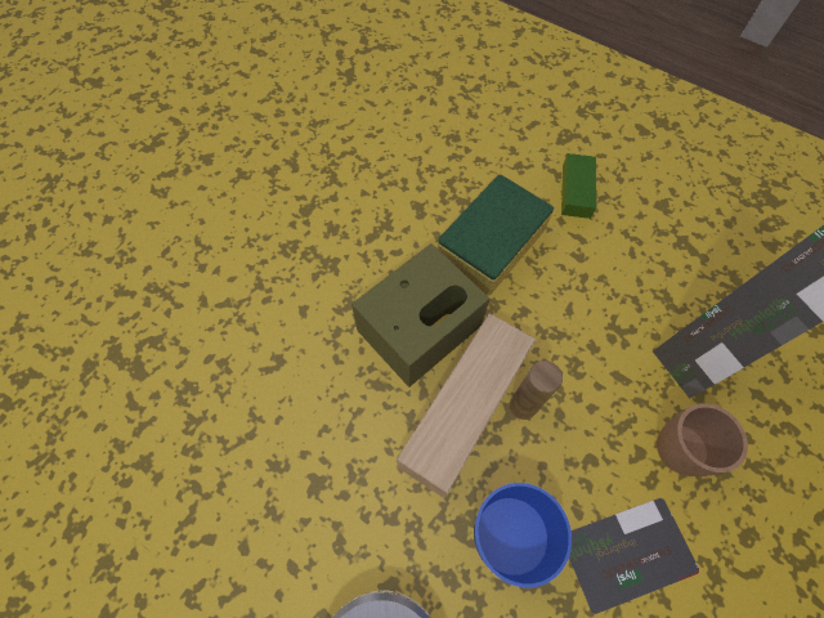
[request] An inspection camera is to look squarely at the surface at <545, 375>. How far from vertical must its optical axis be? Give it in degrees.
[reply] 0
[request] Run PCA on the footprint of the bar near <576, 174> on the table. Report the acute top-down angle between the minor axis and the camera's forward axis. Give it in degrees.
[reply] 81
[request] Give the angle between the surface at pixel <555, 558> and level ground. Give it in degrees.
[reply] 85
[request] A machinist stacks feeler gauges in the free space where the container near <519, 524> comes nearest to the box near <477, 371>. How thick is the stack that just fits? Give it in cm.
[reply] 2.4
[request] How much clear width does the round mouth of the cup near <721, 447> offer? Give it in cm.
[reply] 4.3
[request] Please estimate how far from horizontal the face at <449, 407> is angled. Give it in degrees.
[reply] 0
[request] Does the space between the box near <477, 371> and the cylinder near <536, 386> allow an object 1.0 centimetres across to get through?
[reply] No.
